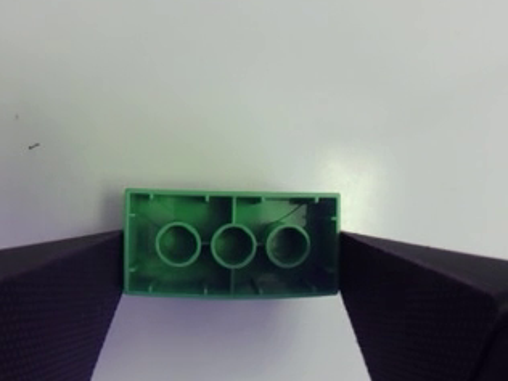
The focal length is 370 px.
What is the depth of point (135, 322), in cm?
11.9
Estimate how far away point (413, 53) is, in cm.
15.3
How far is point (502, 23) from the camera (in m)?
0.17
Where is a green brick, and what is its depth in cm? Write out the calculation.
Position in the image: (221, 245)
Endpoints: (230, 298), (232, 192)
Size in pixels = √((232 - 230)² + (298 - 192)²) = 106 px
Real size ≈ 3.1 cm
Distance from the camera = focal length × real size / size in pixels = 370 × 3.1 / 106 = 10.8 cm
